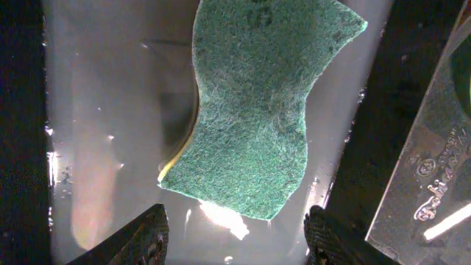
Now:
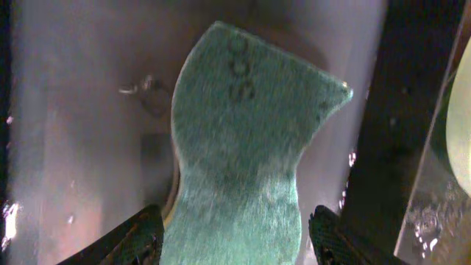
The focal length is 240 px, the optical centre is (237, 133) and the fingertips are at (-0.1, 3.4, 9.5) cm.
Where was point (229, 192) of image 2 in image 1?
[244, 115]
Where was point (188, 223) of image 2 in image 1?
[207, 142]
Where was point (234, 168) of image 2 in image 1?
[249, 93]
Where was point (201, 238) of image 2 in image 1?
[217, 155]
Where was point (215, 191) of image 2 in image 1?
[231, 113]
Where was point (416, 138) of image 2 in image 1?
[424, 73]
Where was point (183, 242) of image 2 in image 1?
[202, 159]
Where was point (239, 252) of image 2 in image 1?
[251, 170]
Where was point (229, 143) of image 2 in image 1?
[246, 69]
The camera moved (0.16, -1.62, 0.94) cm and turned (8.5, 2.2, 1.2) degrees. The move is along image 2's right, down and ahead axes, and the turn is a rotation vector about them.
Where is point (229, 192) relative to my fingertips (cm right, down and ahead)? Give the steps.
Match in image 1: (244, 115)
Lens distortion: small
Corrected for the turn = (244, 115) rotated by (-8.5, -2.2, -1.2) degrees = (235, 151)
Parallax in y = 151 − 192 = -41 px
Pixels from centre = 151 − 133 = 18 px
Depth = (focal length × move down − pixels from centre × move ahead) / parallax = (240 × (-1.62) − 18 × 0.94) / (-41) = (-388.8 − 16.92) / (-41) = -405.72 / (-41) = 9.9 cm
Right of the camera = (x − centre x) × depth / focal length = (229 − 237) × 9.9 / 240 = -0.3 cm
Down from the camera = (y − centre y) × depth / focal length = (192 − 133) × 9.9 / 240 = 2.4 cm
From the fingertips = (right, down, depth) − fingertips = (-0.3, 2.4, 9.9) − (-0.1, 3.4, 9.5) = (-0.2, -1.0, 0.4) cm
Between the fingers? maybe
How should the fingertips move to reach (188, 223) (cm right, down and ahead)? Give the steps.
Match in image 1: (207, 142)
Lens distortion: small
Corrected for the turn = (207, 142) rotated by (-8.5, -2.2, -1.2) degrees = (198, 179)
Parallax in y = 179 − 223 = -44 px
Pixels from centre = 179 − 133 = 46 px
Depth = (focal length × move down − pixels from centre × move ahead) / parallax = (240 × (-1.62) − 46 × 0.94) / (-44) = (-388.8 − 43.24) / (-44) = -432.04 / (-44) = 9.8 cm
Right of the camera = (x − centre x) × depth / focal length = (188 − 237) × 9.8 / 240 = -2.0 cm
Down from the camera = (y − centre y) × depth / focal length = (223 − 133) × 9.8 / 240 = 3.7 cm
From the fingertips = (right, down, depth) − fingertips = (-2.0, 3.7, 9.8) − (-0.1, 3.4, 9.5) = (-1.9, 0.3, 0.3) cm
Between the fingers? yes
